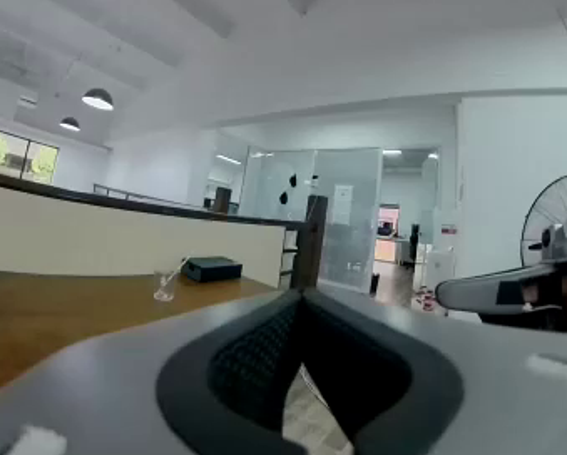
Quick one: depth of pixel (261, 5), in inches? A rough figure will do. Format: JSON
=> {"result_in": 102}
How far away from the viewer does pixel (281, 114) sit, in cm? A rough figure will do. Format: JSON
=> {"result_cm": 272}
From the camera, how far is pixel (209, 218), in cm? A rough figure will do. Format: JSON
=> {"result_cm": 126}
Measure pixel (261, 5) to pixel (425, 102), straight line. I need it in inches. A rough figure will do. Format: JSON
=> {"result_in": 103}
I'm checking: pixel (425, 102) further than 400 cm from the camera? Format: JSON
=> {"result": false}
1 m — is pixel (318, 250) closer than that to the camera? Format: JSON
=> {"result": false}
